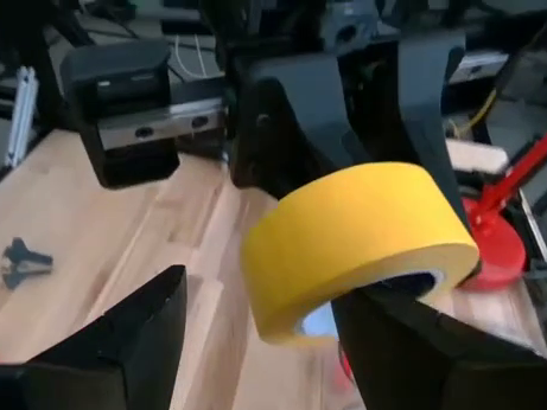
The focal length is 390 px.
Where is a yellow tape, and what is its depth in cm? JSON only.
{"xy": [367, 226], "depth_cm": 8.6}
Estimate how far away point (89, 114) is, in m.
0.123
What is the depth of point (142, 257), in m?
0.485
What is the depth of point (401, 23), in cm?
15.4
